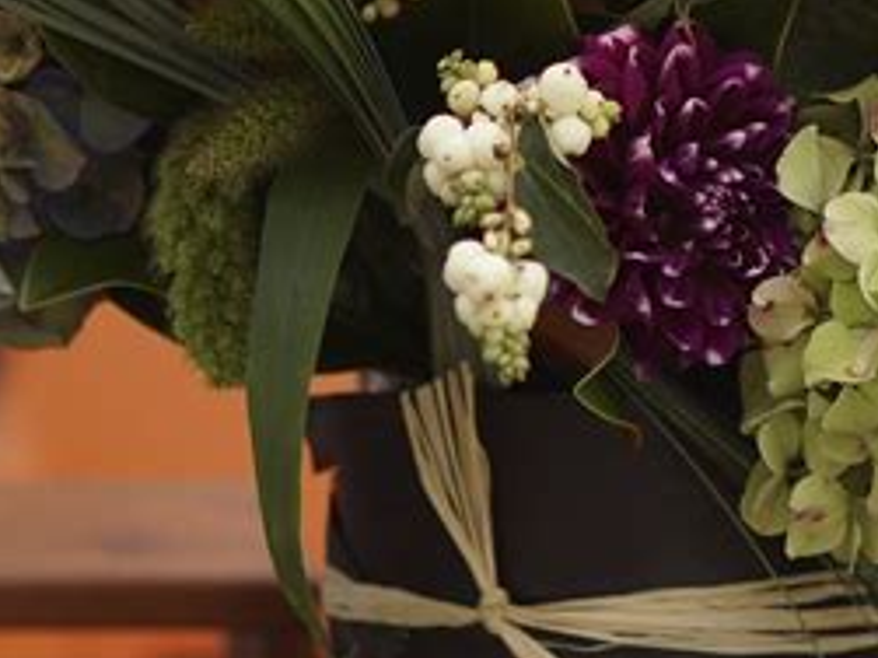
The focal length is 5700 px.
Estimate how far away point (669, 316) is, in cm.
110.7
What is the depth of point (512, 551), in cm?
116.0
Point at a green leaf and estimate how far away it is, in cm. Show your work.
Location: (295, 334)
Endpoints: (302, 621), (316, 145)
Span in the image = √((316 − 302)² + (621 − 145)²) = 476 px
Actual span ≈ 9.3 cm
Distance = focal length × actual span ÷ span in the image = 5700 × 9.3 ÷ 476 = 111.4 cm
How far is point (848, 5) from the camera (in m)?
1.142
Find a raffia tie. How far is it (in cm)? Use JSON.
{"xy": [585, 614], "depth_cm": 115.3}
